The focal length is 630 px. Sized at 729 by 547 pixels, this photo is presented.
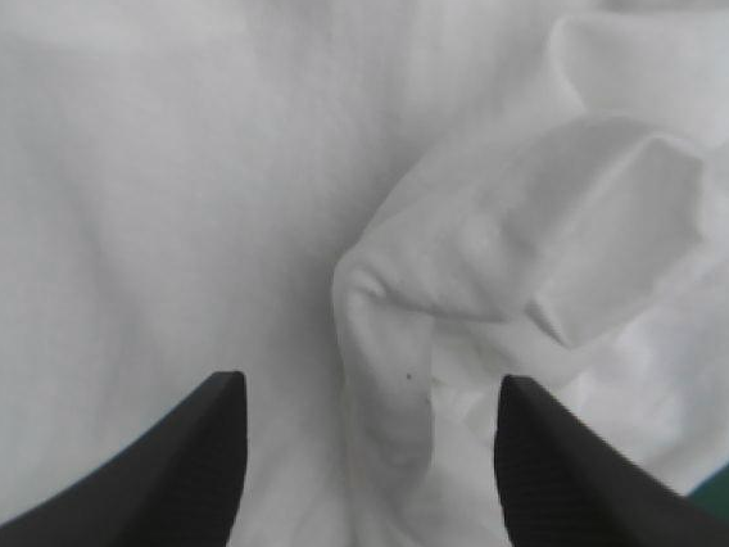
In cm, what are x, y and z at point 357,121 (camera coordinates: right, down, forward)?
(-0.2, -3.4, 14.0)

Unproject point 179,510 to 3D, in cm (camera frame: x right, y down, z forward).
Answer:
(-2.4, 3.1, 8.5)

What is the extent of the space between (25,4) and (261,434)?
11.8 cm

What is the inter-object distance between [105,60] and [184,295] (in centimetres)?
5.8

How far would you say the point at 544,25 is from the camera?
0.130 metres

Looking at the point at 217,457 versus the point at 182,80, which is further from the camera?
the point at 182,80

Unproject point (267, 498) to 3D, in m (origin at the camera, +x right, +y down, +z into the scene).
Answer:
(-0.027, 0.063, 0.180)

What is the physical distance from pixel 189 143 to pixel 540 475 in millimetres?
103

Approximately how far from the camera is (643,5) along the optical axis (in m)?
0.128

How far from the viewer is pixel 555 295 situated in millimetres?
143

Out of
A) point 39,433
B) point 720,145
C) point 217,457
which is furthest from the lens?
point 39,433

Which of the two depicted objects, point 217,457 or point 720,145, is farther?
point 720,145

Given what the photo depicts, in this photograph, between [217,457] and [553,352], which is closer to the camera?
[217,457]

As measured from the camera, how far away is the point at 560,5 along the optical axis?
12.8 cm

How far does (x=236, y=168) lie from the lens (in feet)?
0.485

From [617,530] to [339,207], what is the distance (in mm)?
95

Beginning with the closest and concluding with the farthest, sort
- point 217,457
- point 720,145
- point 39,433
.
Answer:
point 217,457 < point 720,145 < point 39,433

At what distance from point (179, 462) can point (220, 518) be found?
0.025m

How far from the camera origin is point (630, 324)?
15.2 centimetres

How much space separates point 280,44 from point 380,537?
0.419 feet

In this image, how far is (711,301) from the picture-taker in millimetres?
150

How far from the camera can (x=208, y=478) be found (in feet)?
0.324

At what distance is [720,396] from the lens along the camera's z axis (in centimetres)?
15.6
